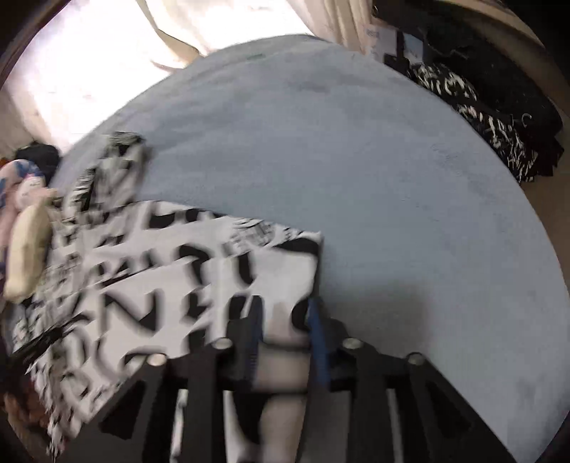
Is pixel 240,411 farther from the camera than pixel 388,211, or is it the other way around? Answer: Pixel 388,211.
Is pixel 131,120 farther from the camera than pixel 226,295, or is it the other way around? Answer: Pixel 131,120.
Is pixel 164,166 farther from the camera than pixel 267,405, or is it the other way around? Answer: Pixel 164,166.
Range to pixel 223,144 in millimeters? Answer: ~261 millimetres.
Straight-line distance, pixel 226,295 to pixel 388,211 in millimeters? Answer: ~144 millimetres.
